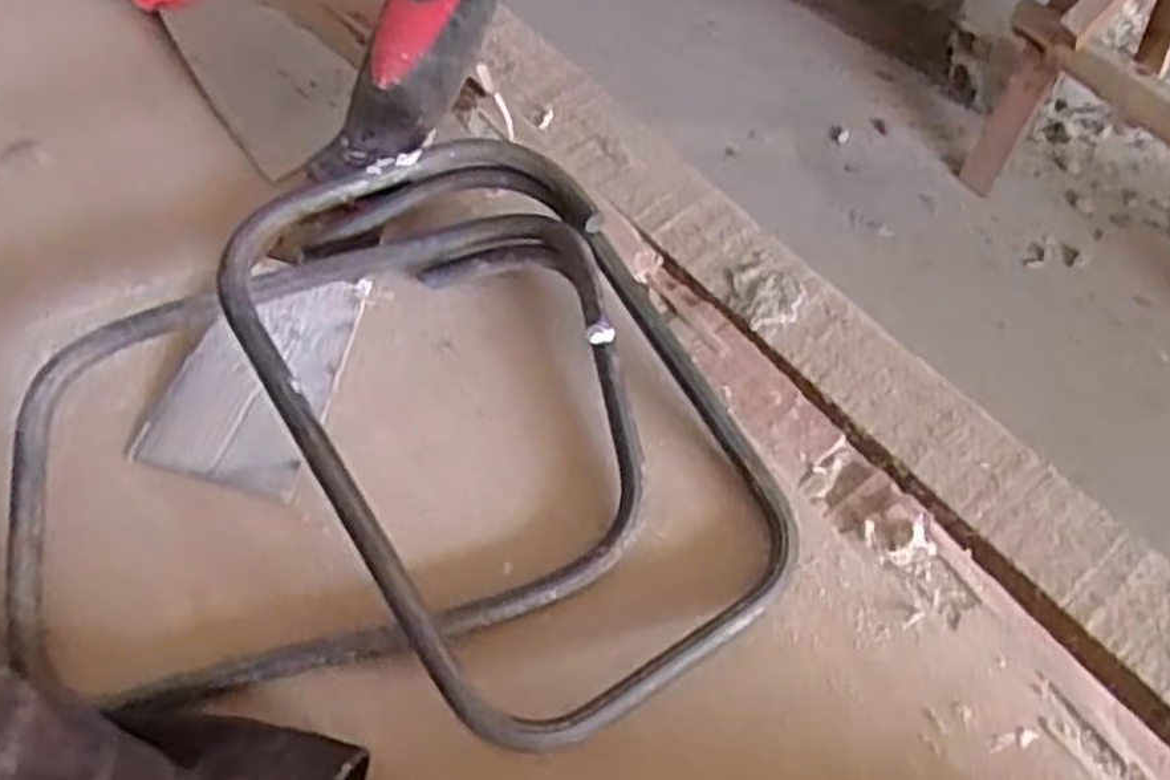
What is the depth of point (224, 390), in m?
0.289
